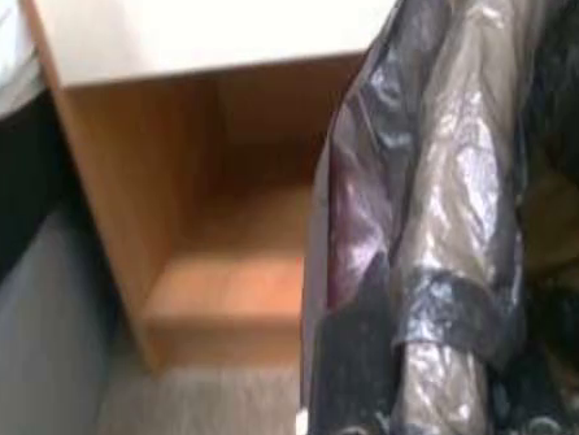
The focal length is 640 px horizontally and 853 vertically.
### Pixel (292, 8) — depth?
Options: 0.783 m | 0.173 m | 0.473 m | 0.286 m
0.473 m

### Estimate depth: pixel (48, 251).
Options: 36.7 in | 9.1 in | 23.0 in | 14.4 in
23.0 in

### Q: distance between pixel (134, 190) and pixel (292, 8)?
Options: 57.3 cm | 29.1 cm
29.1 cm

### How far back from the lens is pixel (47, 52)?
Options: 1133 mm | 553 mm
553 mm

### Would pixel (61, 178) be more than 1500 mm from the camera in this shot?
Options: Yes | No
No

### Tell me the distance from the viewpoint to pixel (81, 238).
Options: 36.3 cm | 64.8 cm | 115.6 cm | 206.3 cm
64.8 cm

